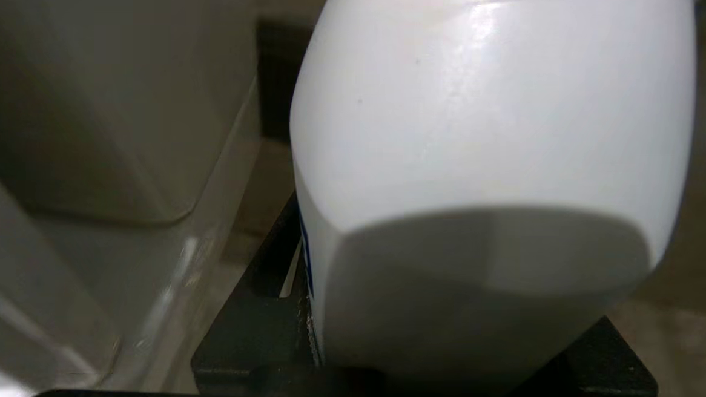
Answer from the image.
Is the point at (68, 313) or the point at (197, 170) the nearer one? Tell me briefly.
It looks like the point at (68, 313) is nearer.
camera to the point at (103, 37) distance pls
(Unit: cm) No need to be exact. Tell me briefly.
Depth: 13cm.
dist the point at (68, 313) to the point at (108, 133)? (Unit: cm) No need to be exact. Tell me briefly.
It's about 6cm.
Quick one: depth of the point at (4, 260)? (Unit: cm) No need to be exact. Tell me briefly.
That's 11cm.
